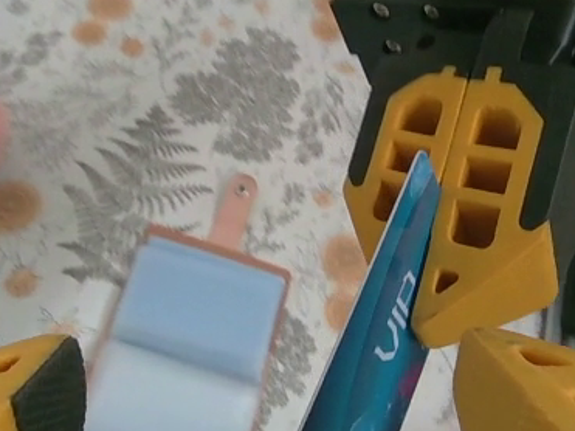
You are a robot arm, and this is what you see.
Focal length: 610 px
the card holder near (183,309) side relative to gripper (left/right): Left.
forward distance from the fingertips along the gripper's pointing direction to the card holder near (183,309): 223 mm.
